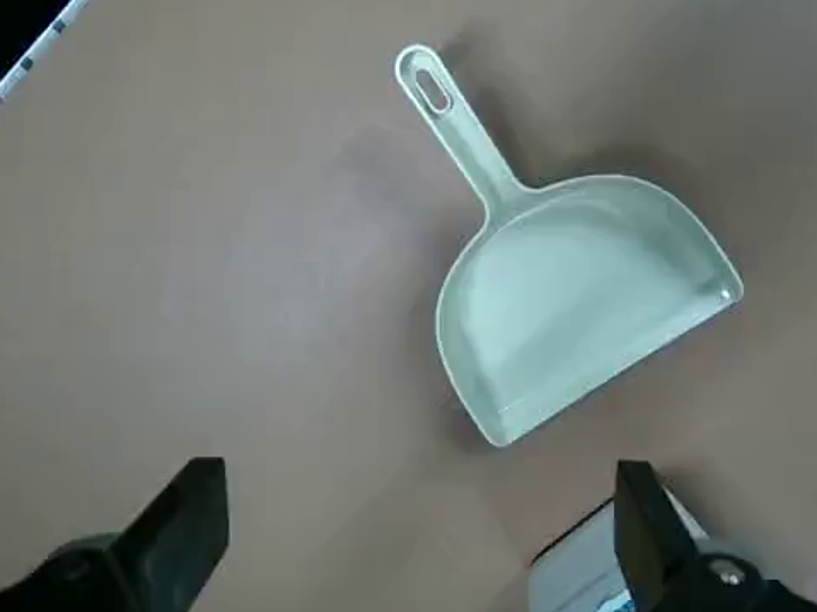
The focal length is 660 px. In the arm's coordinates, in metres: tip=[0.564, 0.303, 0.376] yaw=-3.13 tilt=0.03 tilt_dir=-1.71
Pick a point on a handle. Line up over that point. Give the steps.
Handle: at (428, 84)
Where the gripper would land: (455, 271)
Offset right in the picture ≈ -0.018 m
Offset up in the picture ≈ 0.140 m
Picture right, in the arm's axes = (cos(yaw), sin(yaw)) = (cos(-3.13), sin(-3.13)) = (-1.000, -0.012)
Picture up, in the arm's axes = (-sin(yaw), cos(yaw)) = (0.012, -1.000)
Move = offset right × picture right + offset up × picture up = -0.018 × (-1.000, -0.012) + 0.140 × (0.012, -1.000) = (0.020, -0.140) m
New position = tip + move = (0.564, 0.303) + (0.020, -0.140) = (0.584, 0.163) m
Distance to move = √(0.020² + (-0.140)²) = 0.141 m
Lined up before the move (within 0.02 m)? 0.141 ≥ 0.02, so no
